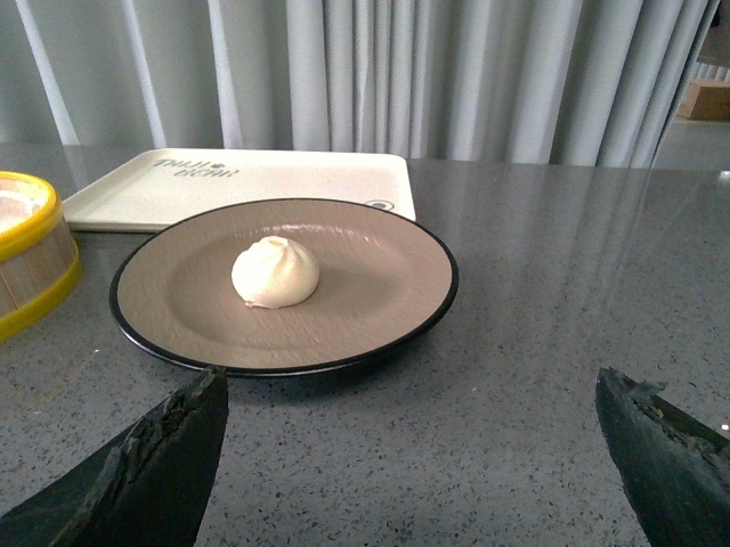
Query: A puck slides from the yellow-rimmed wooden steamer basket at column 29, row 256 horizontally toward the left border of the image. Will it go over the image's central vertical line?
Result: no
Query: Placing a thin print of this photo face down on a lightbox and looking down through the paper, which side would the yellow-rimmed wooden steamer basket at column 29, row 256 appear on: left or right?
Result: right
